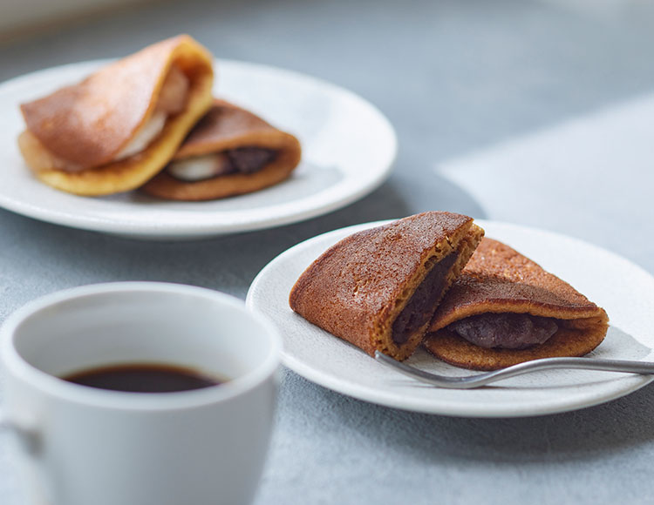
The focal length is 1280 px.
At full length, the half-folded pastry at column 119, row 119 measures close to 109 mm.
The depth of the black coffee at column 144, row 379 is 421 mm.
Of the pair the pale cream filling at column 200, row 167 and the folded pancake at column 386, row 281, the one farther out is the pale cream filling.
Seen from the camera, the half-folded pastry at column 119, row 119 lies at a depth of 662 mm.
